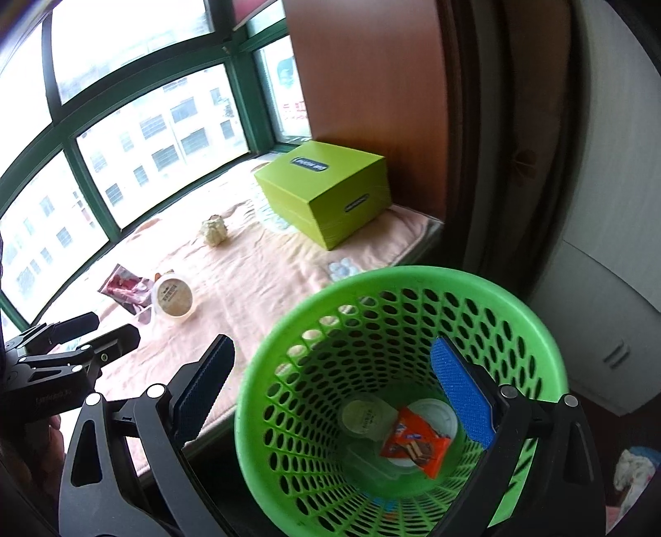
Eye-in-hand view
### How far is the green basket at [517, 305] from me, looking through this camera in centimeters?
About 18.6 cm

### depth from camera for point [287, 292]
[centimeters]
About 32.0 cm

### Which one is deeper in the image, point [146, 279] or point [352, 72]?
Point [146, 279]

### Measure the straight-line distance from the green basket at [517, 305] to point [383, 230]. [centimeters]
About 22.2 cm

